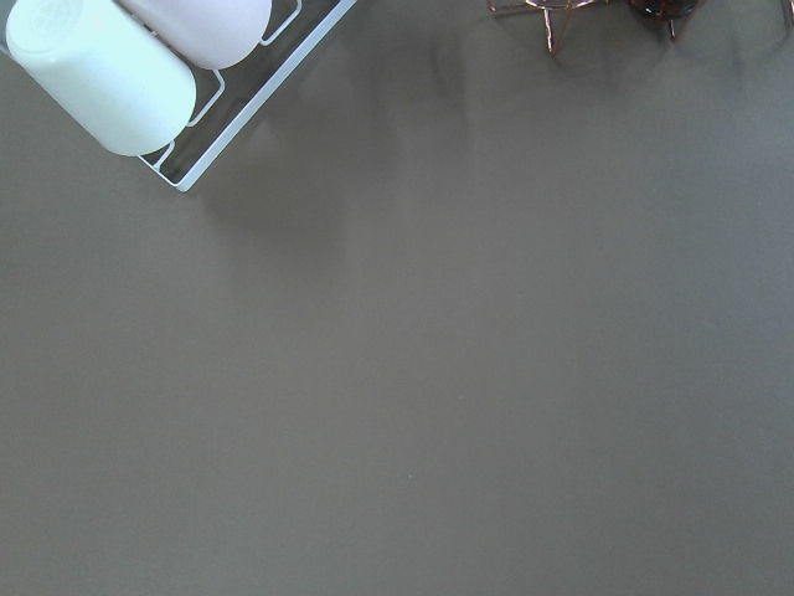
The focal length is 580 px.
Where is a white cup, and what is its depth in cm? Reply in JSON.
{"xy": [101, 65], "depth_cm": 31.3}
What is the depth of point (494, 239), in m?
0.421
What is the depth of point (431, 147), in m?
0.436
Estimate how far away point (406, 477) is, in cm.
40.4
